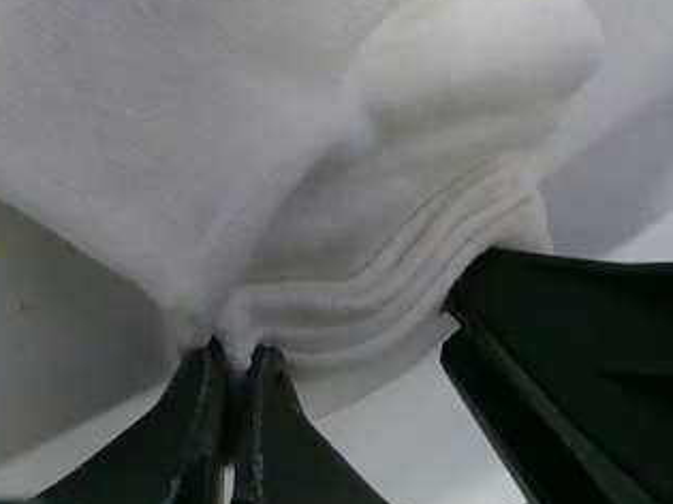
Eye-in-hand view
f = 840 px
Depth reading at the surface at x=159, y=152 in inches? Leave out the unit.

4.8

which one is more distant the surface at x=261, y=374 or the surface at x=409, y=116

surface at x=409, y=116

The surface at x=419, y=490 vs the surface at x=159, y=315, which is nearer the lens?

surface at x=159, y=315

